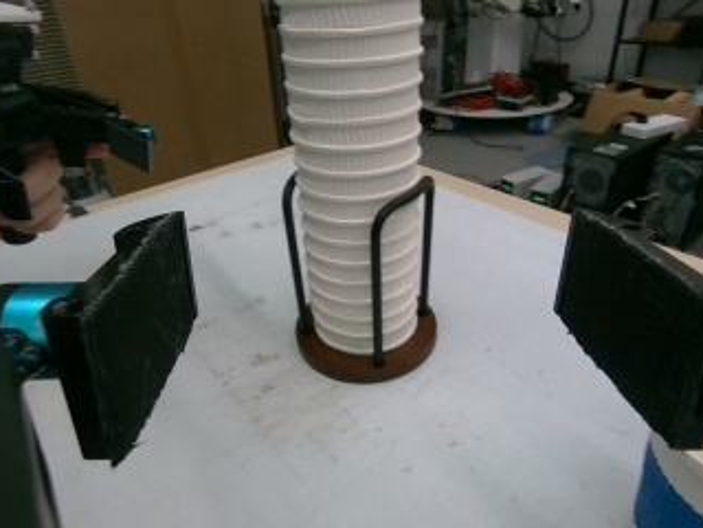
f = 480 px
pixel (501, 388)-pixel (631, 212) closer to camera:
pixel (501, 388)
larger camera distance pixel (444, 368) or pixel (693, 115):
pixel (693, 115)
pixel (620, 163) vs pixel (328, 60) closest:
pixel (328, 60)
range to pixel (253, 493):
259 millimeters
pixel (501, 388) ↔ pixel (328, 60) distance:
228 millimeters
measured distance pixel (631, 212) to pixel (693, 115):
834 millimeters
